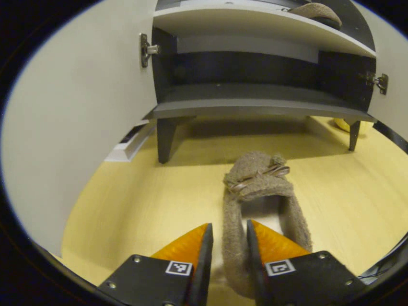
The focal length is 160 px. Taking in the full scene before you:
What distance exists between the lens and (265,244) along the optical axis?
0.298 ft

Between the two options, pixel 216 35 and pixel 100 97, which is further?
pixel 216 35

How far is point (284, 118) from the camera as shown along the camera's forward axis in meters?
0.413

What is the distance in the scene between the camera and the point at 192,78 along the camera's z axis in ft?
1.396

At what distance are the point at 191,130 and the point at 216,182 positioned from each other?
0.191 metres

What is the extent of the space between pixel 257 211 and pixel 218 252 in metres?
0.080

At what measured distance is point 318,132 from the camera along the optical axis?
337 mm

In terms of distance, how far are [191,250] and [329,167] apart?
0.303m

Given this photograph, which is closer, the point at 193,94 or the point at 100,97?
the point at 100,97

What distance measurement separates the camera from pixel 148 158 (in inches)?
12.12

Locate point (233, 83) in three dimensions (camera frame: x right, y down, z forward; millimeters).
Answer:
(72, -210, 362)

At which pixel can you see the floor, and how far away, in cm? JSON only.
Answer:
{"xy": [133, 206], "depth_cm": 21.2}

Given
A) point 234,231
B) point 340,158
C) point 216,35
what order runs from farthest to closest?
point 216,35 > point 340,158 > point 234,231

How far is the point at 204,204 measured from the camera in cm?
21.0

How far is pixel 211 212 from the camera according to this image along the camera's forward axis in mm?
197

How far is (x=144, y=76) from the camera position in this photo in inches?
6.71

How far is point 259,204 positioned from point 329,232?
12.1cm

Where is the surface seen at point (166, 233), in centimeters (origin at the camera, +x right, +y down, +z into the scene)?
(-5.3, 12.1, 17.4)
